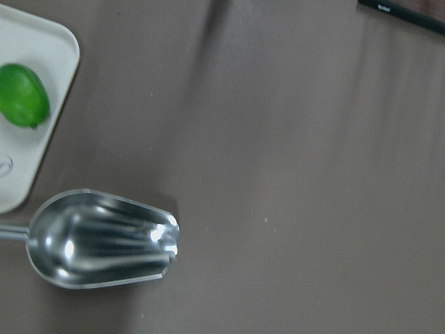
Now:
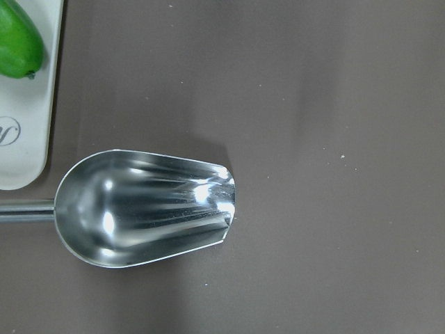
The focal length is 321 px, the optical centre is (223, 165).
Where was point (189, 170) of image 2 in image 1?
[145, 215]
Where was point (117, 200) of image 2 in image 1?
[81, 231]
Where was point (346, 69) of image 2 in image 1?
[272, 155]
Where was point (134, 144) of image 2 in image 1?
[104, 189]
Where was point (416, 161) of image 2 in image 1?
[319, 230]
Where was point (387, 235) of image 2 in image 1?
[296, 288]
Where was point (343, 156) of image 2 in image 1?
[266, 219]
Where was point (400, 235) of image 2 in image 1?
[306, 289]
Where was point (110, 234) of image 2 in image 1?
[69, 259]
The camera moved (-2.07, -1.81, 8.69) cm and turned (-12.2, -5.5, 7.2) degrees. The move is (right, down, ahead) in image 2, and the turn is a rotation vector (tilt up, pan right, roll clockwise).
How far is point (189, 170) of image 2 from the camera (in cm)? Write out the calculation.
In image 1: (145, 215)
Lens distortion: small
Without the rotation = (145, 215) rotated by (12.2, 5.5, -7.2) degrees = (180, 153)
Disparity in y = 153 − 170 = -17 px
Pixels from centre = 153 − 165 = -12 px
Depth = (focal length × move down − pixels from centre × move ahead) / disparity = (321 × (-1.81) − (-12) × 8.69) / (-17) = (-581.01 − (-104.28)) / (-17) = -476.73 / (-17) = 28.0 cm
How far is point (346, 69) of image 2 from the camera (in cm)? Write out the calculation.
In image 1: (272, 155)
Lens distortion: small
Without the rotation = (272, 155) rotated by (12.2, 5.5, -7.2) degrees = (300, 76)
Disparity in x = 300 − 346 = -46 px
Pixels from centre = 300 − 223 = 77 px
Depth = (focal length × move right − pixels from centre × move ahead) / disparity = (321 × (-2.07) − 77 × 8.69) / (-46) = (-664.47 − 669.13) / (-46) = -1333.6 / (-46) = 29.0 cm
